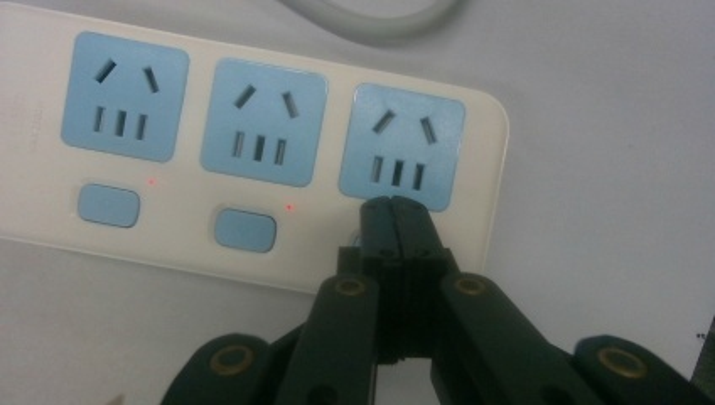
| object width the small blue switch button @ (245, 228) | 1 cm |
| the small blue switch button @ (245, 228) observed depth | 11 cm |
| the small blue switch button @ (245, 228) → the power strip @ (209, 179) length | 2 cm |
